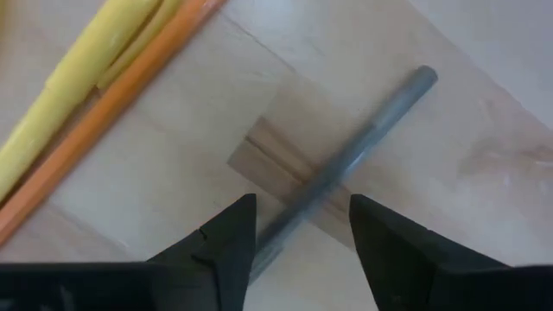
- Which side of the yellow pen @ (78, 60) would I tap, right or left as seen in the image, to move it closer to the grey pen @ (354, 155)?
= left
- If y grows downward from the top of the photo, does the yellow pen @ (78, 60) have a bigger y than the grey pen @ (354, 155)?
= no
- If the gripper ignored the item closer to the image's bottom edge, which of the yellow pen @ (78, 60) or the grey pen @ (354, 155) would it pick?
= the yellow pen
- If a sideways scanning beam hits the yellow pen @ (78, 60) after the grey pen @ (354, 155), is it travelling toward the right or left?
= left
